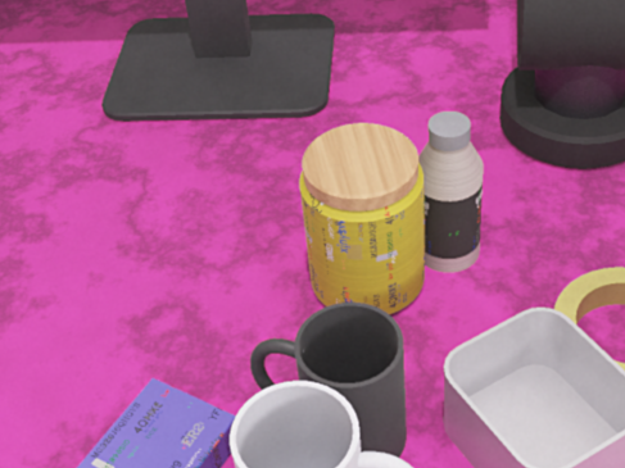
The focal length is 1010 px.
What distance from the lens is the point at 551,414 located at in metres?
0.687

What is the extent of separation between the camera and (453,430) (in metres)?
0.671

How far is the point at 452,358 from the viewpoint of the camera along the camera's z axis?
658mm

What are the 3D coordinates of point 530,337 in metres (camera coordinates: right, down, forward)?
(0.150, 0.071, 0.697)

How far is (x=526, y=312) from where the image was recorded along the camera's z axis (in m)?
0.678

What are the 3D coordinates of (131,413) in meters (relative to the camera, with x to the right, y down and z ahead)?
(-0.121, 0.120, 0.686)

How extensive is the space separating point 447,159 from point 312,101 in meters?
0.255

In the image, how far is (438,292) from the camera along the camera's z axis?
77.8cm

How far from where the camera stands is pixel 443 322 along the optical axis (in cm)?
75.6

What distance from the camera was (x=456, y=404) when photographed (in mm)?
648

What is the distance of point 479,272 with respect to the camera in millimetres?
789

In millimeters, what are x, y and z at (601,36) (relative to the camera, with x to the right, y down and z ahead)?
(226, -155, 786)

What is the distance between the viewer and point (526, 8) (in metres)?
0.784
